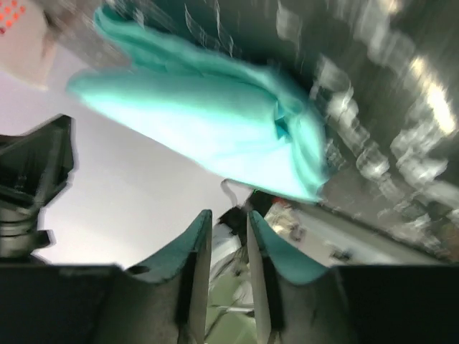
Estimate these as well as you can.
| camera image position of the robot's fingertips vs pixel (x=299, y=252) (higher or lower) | higher |
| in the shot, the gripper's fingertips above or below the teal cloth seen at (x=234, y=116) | below |
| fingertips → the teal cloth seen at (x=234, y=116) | 2.7 in |
